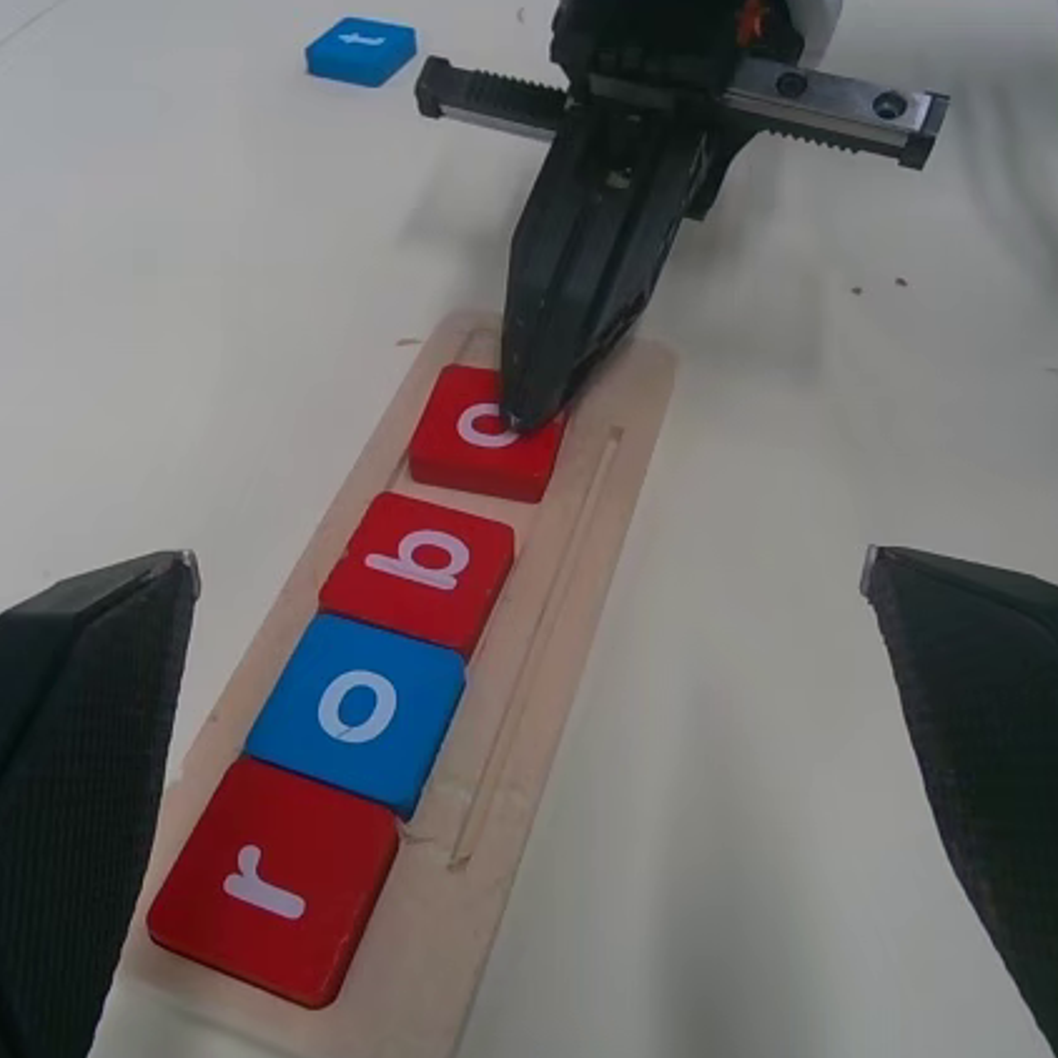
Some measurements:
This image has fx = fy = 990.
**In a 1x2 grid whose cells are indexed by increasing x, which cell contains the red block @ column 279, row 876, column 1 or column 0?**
column 0

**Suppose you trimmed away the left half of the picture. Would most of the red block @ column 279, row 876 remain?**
no

